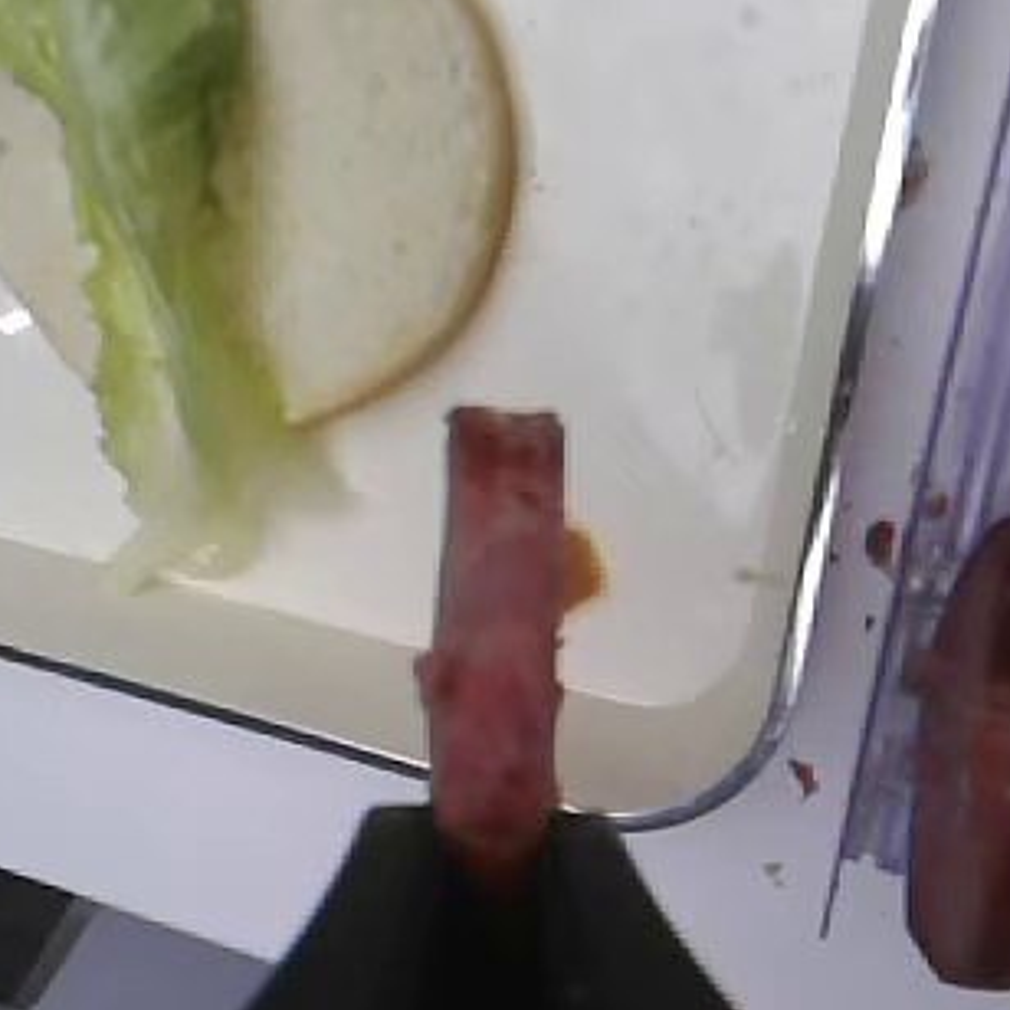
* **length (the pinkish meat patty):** 0.036 meters
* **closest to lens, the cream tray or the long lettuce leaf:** the long lettuce leaf
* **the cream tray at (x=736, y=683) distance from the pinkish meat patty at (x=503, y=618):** 0.141 meters
